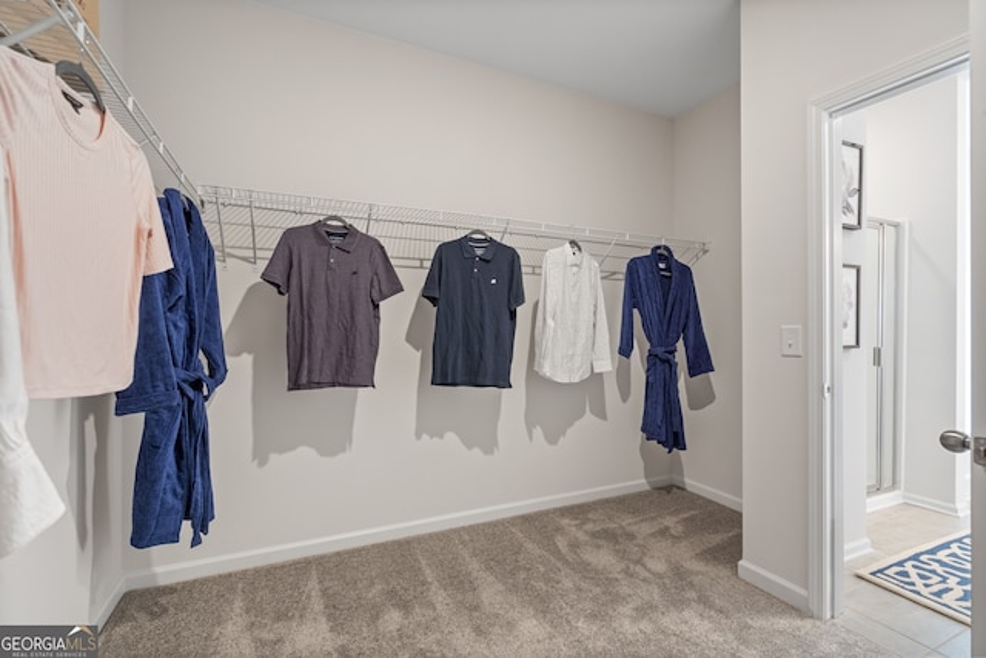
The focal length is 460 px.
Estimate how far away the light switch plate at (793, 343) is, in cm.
189.7
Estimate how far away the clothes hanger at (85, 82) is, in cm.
101.0
